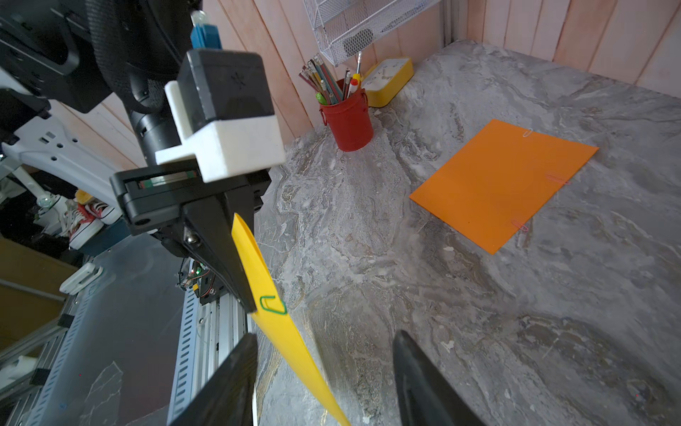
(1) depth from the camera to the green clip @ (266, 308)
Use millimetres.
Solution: 141
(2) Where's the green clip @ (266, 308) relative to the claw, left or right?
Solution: left
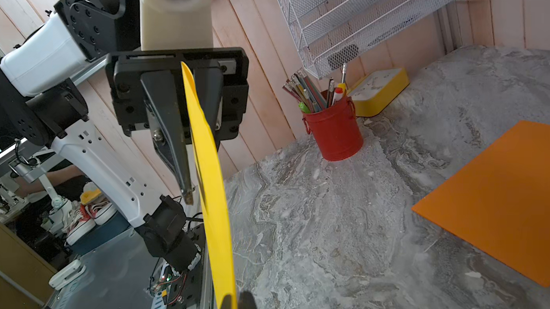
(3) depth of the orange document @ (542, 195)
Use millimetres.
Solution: 310
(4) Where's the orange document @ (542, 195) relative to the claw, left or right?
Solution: right
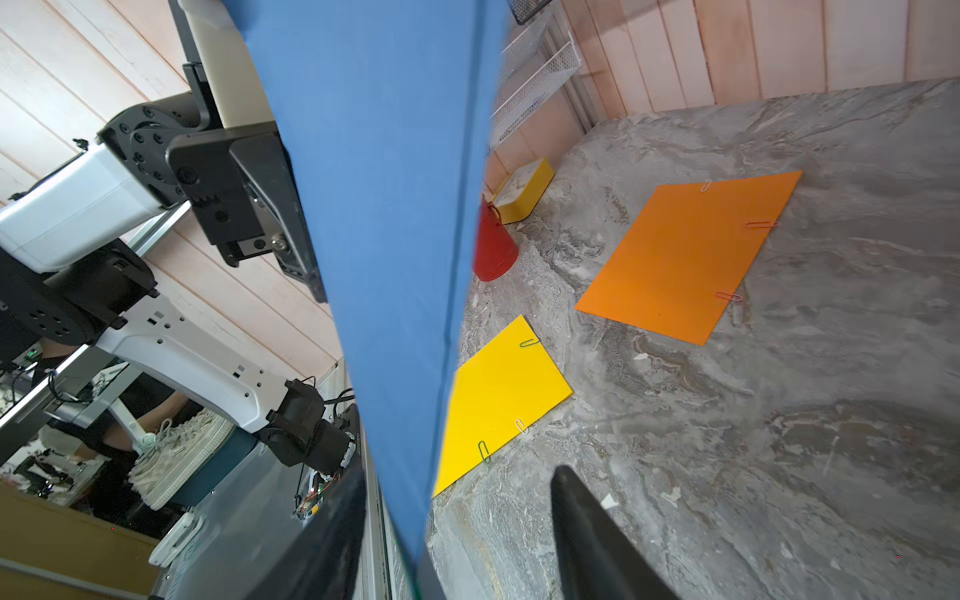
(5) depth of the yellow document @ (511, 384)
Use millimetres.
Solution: 421
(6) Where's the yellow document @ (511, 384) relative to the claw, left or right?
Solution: right
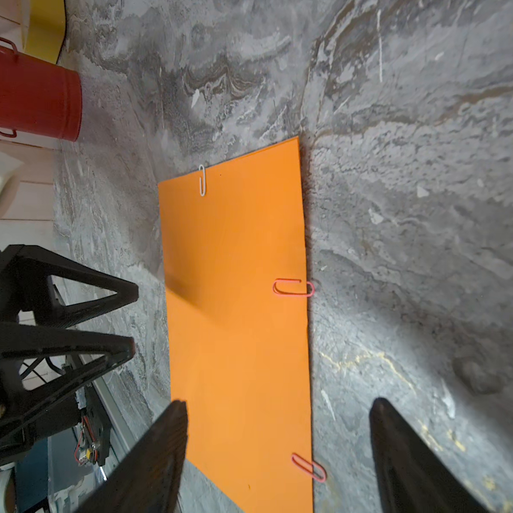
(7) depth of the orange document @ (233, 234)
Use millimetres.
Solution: 185
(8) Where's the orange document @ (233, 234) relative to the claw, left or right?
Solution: left
